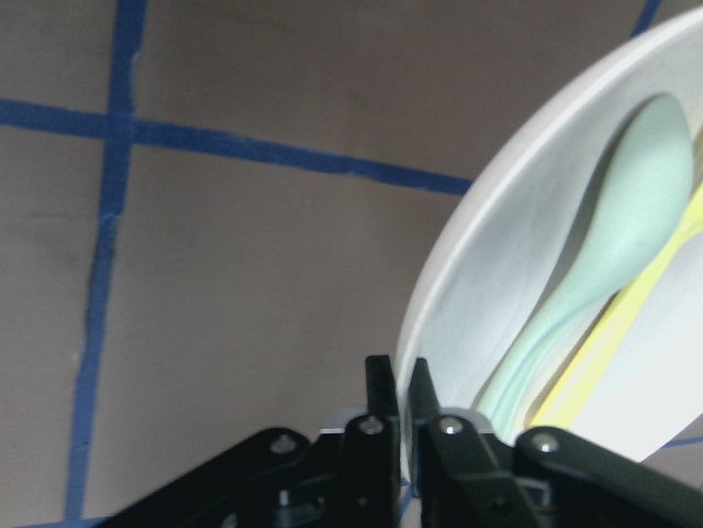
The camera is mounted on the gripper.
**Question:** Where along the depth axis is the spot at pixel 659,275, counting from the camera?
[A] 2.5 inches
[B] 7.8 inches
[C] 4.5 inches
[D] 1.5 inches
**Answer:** B

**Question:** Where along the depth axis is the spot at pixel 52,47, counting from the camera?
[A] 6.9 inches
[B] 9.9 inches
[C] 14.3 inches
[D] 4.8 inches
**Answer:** A

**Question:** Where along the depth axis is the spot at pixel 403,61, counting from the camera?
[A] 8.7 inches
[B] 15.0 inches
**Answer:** A

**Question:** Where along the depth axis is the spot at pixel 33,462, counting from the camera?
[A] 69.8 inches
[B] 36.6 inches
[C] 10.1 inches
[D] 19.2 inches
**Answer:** C

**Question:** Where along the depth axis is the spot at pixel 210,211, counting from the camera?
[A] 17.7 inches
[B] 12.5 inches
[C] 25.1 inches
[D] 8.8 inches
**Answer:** D

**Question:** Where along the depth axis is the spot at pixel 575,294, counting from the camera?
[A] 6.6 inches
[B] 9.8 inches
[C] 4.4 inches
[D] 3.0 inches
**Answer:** A

